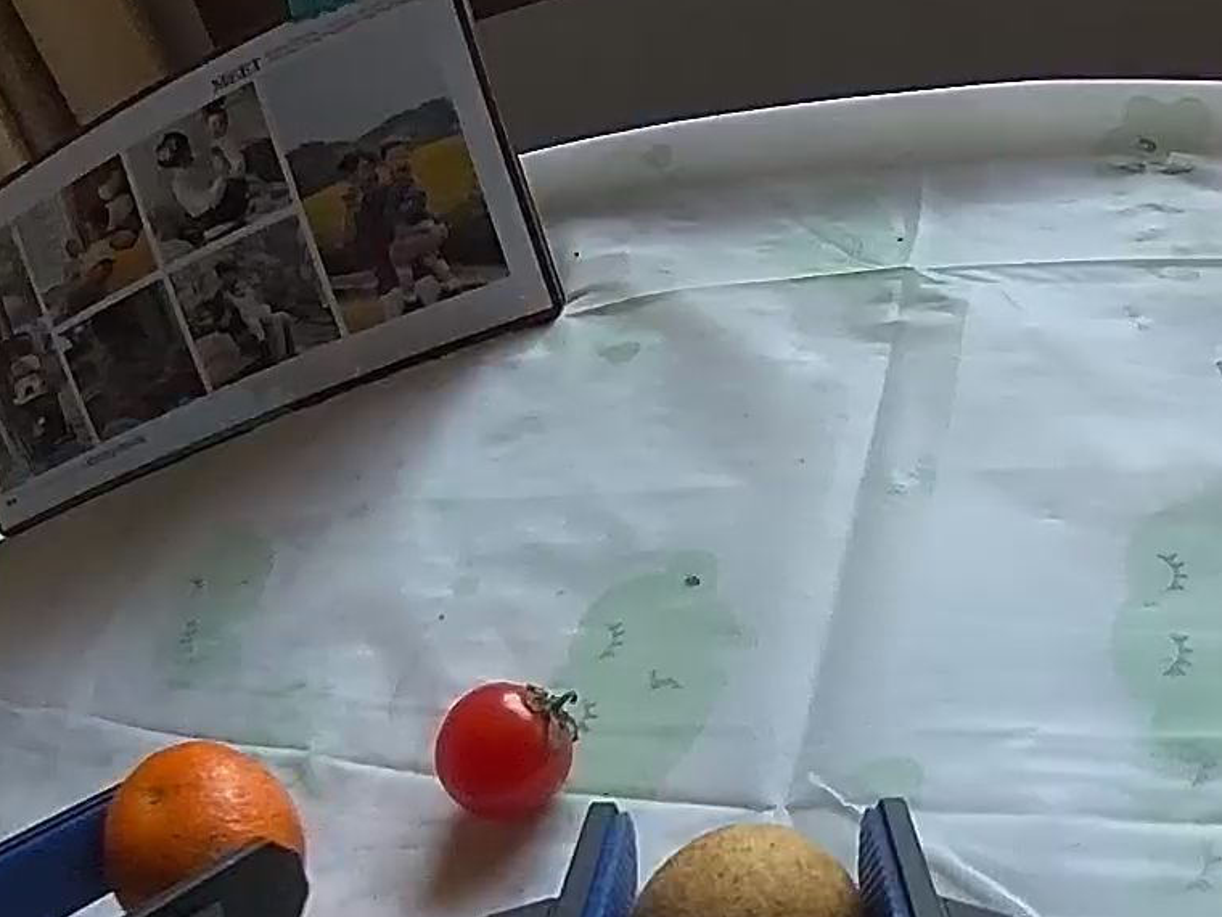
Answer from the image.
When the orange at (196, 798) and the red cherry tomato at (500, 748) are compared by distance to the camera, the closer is the orange.
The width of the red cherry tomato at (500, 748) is 0.027 m.
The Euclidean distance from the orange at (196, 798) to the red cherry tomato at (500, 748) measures 0.059 m.
